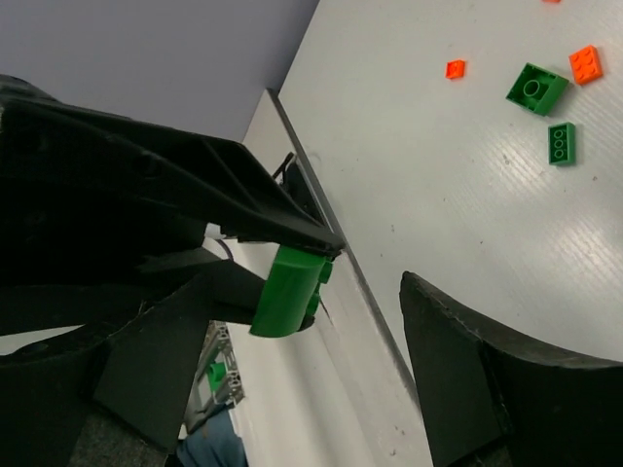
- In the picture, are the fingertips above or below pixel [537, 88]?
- Below
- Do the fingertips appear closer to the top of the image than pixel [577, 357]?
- Yes
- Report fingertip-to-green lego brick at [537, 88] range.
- Approximately 27.9 cm
